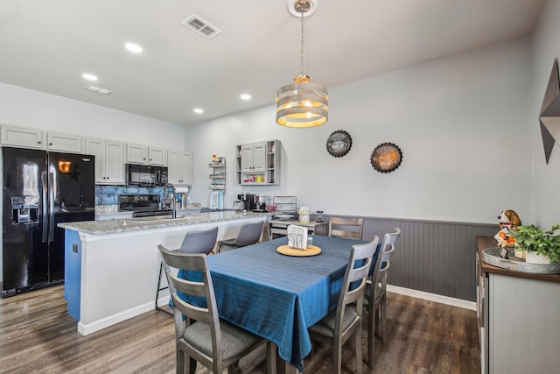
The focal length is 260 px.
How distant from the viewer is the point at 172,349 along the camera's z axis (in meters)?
2.17

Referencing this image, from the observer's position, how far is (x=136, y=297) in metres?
2.75

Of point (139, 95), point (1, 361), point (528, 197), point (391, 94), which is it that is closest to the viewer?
point (1, 361)

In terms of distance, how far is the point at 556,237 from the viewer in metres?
1.46

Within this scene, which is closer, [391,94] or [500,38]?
[500,38]

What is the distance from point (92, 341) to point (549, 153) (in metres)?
4.15

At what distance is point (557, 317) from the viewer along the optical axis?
138 centimetres

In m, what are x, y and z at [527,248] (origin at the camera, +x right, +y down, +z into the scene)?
(1.40, 0.35, 1.47)

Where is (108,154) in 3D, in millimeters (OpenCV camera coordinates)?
(-3160, -598, 4805)

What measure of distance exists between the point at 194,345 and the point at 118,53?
331cm

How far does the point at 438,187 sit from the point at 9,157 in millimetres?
5505

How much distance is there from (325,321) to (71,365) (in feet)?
6.39

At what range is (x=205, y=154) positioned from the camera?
19.8 ft

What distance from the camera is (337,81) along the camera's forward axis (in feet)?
12.8

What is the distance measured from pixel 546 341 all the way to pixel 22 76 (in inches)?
239

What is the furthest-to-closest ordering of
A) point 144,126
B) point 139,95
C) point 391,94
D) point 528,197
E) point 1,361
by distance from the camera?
point 144,126, point 139,95, point 391,94, point 528,197, point 1,361

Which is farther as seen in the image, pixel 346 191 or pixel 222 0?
pixel 346 191

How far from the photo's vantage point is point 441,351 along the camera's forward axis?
7.08 ft

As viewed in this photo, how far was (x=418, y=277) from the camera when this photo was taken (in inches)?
131

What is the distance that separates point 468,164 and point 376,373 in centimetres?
250

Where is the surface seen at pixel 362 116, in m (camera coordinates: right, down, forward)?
(1.23, -1.05, 3.86)

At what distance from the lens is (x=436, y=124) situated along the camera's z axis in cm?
326
